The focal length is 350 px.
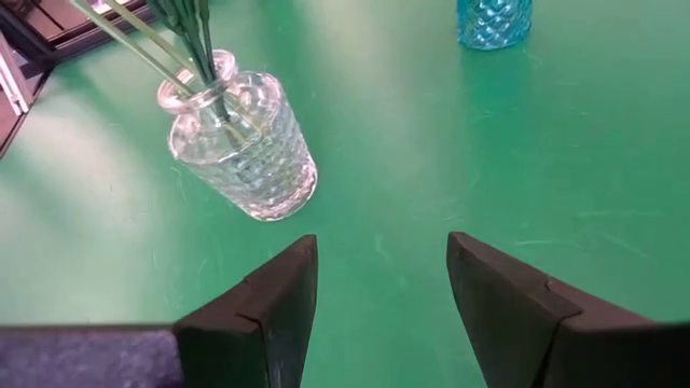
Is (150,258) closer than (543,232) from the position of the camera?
No

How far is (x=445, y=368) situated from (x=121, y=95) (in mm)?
447

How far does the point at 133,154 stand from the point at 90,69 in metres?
0.25

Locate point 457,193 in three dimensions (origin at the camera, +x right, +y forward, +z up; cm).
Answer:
(6.8, 20.8, -0.1)

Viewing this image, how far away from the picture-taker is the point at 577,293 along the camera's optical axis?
66 millimetres

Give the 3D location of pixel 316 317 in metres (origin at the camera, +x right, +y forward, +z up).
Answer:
(-0.015, 0.192, -0.069)

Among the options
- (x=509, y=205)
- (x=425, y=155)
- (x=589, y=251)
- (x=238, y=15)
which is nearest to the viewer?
(x=589, y=251)

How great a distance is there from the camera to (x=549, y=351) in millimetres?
60

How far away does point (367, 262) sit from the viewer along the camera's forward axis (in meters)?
0.20

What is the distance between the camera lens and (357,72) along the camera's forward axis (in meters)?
0.30

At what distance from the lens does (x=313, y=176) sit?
0.784ft

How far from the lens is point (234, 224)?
0.813 feet

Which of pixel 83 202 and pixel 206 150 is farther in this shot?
pixel 83 202

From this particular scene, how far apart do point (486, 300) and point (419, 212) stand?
129 millimetres

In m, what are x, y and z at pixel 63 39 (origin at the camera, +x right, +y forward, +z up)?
(-0.443, 0.549, 0.241)

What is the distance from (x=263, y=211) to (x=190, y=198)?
3.36 inches

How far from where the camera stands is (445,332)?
0.17 meters

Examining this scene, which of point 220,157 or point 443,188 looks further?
point 443,188

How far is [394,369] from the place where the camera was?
167mm

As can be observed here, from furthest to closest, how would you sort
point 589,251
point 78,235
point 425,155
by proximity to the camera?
point 78,235
point 425,155
point 589,251

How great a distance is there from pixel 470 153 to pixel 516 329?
167 millimetres

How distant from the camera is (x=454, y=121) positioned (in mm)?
239

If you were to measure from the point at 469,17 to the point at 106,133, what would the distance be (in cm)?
37.3
